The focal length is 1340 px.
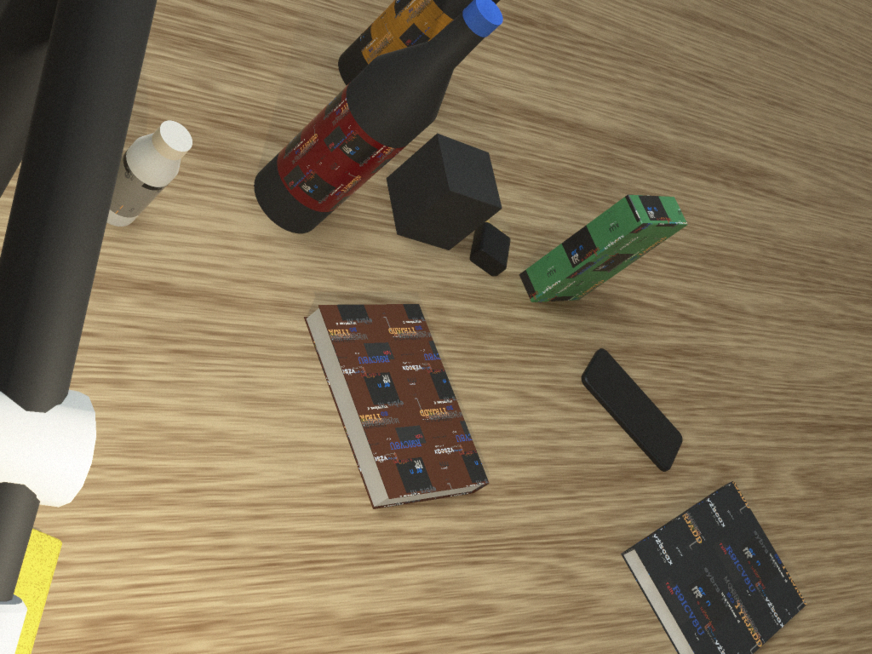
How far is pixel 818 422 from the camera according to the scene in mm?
1781

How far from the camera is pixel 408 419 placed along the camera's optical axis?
1.230m

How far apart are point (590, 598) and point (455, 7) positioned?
0.607 meters

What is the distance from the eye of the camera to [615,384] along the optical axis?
1.501m

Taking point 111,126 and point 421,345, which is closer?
point 111,126

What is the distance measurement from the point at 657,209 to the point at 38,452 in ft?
3.076

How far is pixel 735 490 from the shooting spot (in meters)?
1.536

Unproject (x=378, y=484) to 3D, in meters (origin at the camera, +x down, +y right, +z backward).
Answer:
(0.139, -0.051, -1.177)

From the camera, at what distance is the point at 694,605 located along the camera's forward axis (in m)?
1.383

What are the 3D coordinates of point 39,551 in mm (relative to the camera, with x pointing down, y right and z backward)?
(153, -271, -915)

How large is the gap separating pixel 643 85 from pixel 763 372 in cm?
46.2

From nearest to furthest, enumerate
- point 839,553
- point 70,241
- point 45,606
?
1. point 70,241
2. point 45,606
3. point 839,553

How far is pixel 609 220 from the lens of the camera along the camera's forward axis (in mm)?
1409

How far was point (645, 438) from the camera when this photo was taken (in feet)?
4.881

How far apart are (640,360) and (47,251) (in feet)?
3.505

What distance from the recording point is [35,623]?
2.913 ft

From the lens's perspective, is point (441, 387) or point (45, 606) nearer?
point (45, 606)

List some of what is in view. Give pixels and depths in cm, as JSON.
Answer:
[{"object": "bottle", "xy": [367, 123], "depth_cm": 117.7}, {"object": "book", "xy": [395, 403], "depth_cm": 122.9}]
